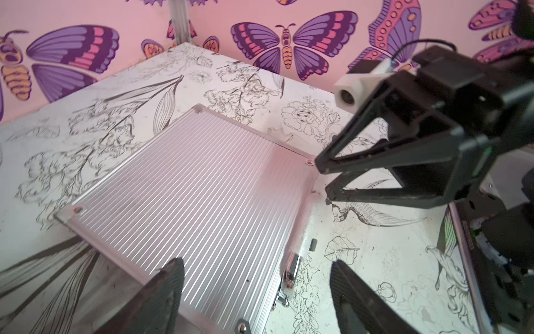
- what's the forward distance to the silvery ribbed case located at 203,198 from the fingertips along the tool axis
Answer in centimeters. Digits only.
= 9.6
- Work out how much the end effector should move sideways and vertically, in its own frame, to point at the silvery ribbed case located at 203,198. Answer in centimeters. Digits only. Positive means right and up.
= -5.7, -3.0
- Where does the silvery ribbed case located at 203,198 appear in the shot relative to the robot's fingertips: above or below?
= above
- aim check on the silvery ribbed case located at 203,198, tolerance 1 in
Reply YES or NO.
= NO
